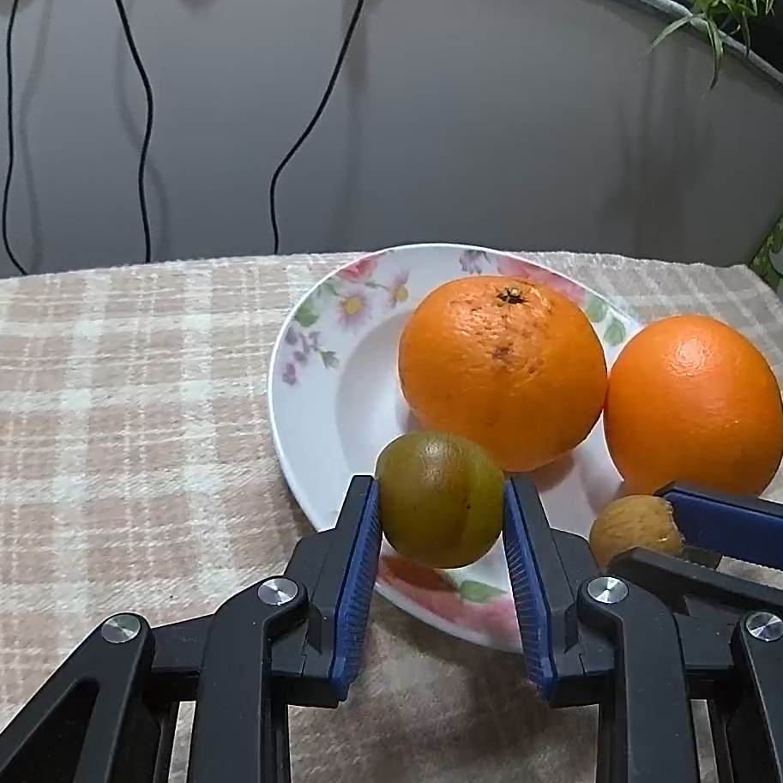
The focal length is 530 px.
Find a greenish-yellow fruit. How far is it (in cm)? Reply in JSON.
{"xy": [441, 488], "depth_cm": 10.9}
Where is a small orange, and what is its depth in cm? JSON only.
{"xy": [693, 406], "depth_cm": 14.5}
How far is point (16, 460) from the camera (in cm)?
13.4
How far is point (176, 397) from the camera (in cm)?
17.6
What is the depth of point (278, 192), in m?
0.411
